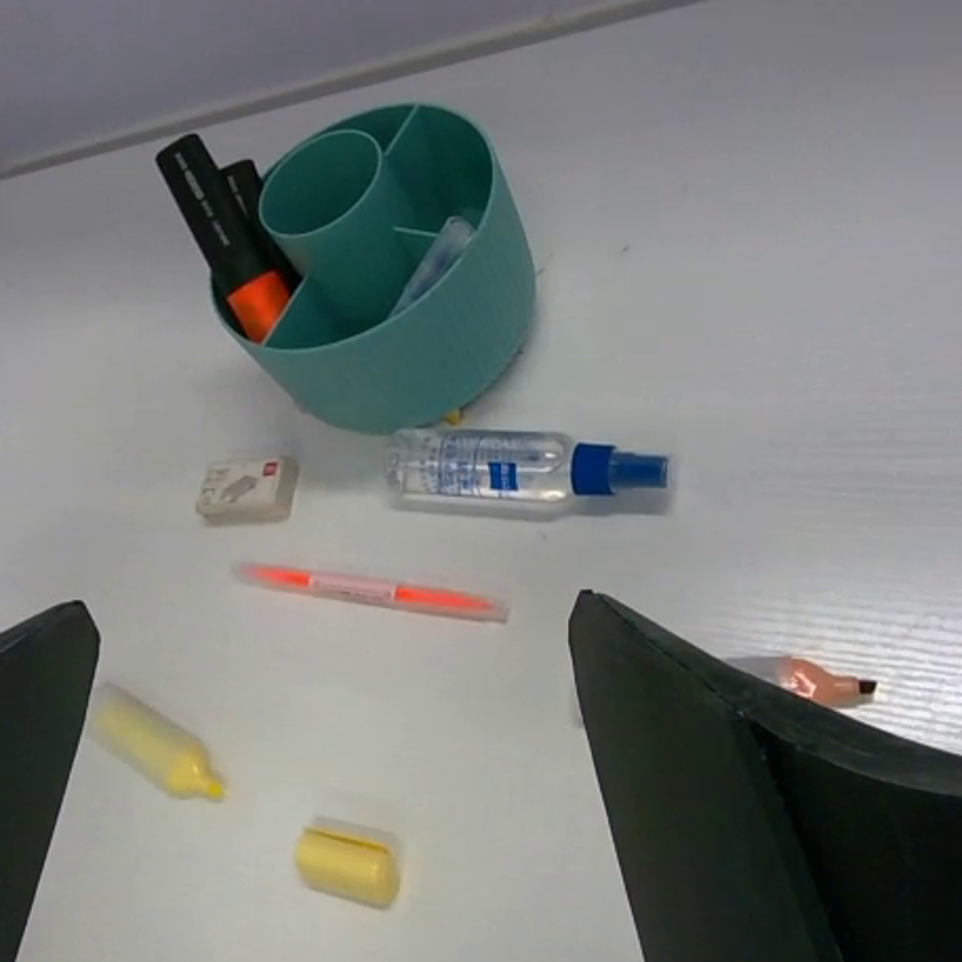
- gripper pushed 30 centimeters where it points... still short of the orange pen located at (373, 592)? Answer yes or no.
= no
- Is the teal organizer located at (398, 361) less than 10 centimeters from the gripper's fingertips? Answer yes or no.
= no
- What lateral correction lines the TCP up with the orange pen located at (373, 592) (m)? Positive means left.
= -0.012
